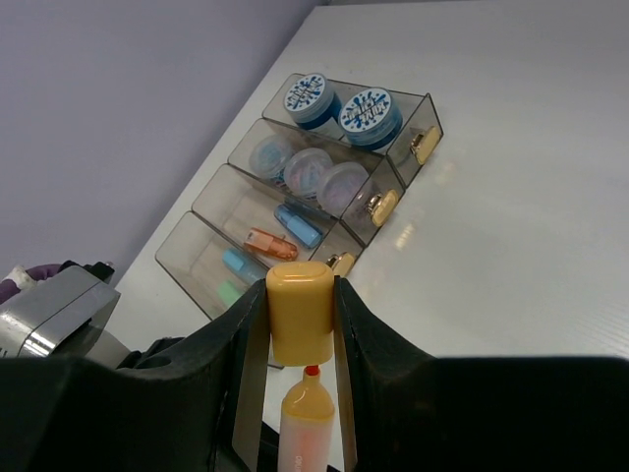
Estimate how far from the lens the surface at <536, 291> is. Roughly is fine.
Roughly 32 centimetres
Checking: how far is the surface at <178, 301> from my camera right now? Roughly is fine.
Roughly 53 centimetres
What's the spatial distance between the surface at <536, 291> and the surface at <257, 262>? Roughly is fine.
Roughly 30 centimetres
